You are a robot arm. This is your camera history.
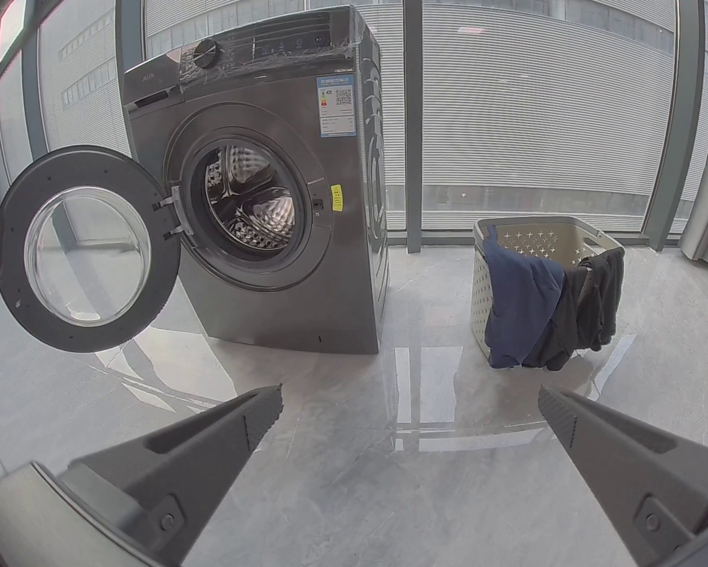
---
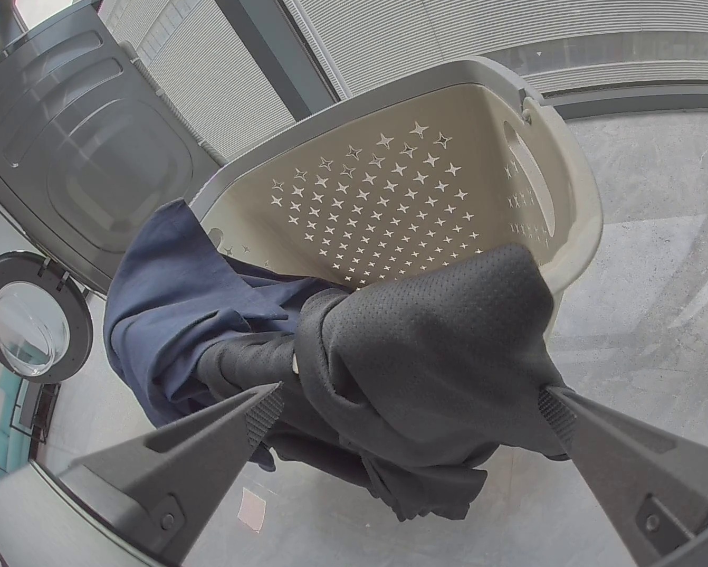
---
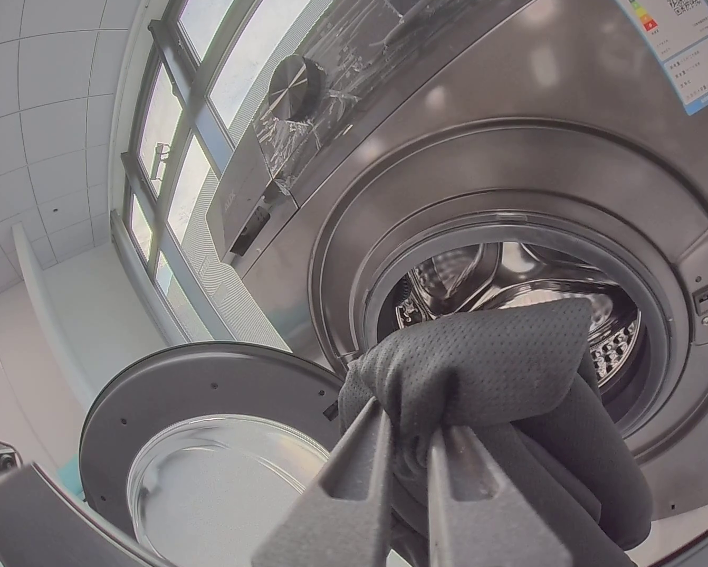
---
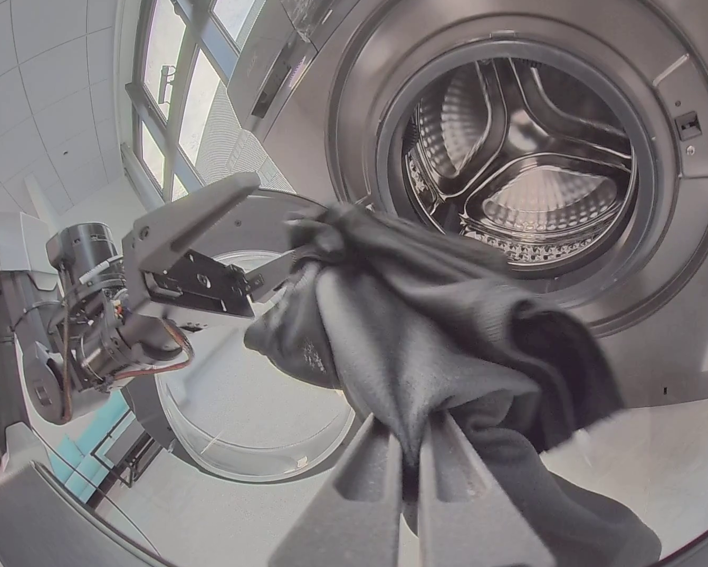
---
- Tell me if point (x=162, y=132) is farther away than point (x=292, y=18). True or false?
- true
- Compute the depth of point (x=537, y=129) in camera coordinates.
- ~37.1 cm
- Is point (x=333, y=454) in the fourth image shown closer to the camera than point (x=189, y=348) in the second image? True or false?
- false
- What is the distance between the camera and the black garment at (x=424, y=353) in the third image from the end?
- ~7.7 cm
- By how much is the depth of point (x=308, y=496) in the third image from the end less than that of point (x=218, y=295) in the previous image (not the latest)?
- 202.5 cm
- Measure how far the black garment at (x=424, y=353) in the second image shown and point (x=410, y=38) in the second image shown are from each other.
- ~84.4 cm
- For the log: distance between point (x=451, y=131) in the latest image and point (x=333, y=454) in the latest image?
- ~60.1 cm
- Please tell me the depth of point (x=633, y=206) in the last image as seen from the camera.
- ~19.2 cm
